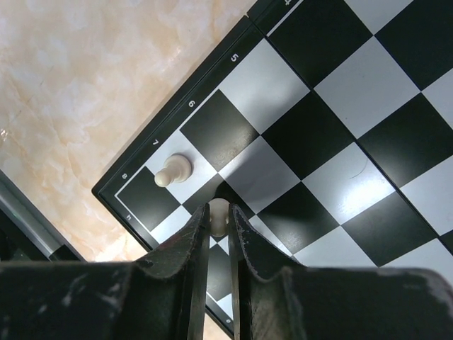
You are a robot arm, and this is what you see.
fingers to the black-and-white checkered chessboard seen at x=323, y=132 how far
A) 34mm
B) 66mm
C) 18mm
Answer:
B
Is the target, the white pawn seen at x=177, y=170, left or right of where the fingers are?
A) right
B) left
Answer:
B
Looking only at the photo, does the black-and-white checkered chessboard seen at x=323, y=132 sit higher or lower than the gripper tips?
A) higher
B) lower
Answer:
A
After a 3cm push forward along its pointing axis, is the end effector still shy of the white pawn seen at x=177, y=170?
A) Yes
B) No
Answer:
B
